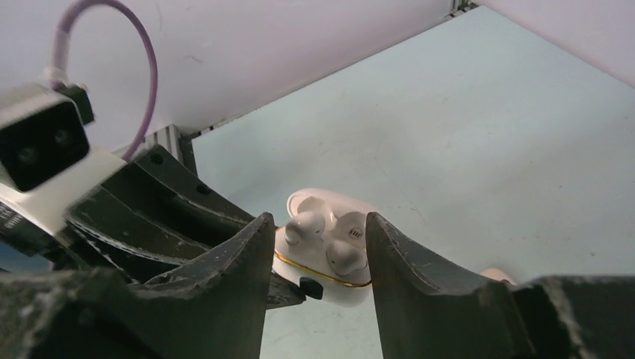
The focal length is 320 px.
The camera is 43 cm above the table.
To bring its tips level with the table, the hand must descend 30 cm.
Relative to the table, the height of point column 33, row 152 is 35 cm.
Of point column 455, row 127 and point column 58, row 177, point column 58, row 177 is higher.
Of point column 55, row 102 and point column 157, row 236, point column 55, row 102 is higher.
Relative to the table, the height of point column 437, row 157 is 0 cm.
